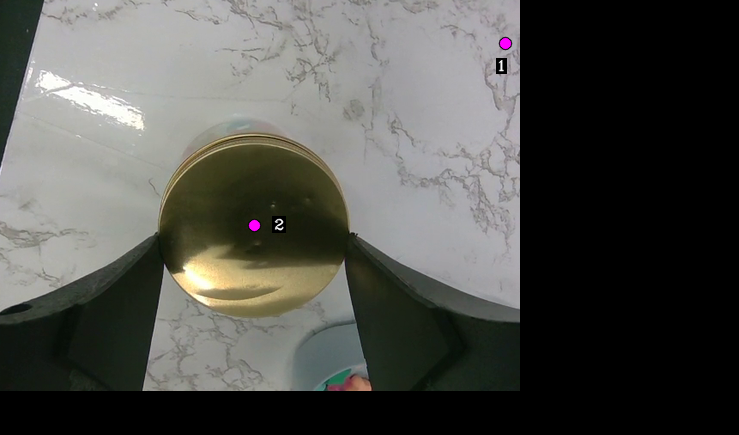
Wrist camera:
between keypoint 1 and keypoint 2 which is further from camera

keypoint 1

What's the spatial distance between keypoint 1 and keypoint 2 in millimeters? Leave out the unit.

196

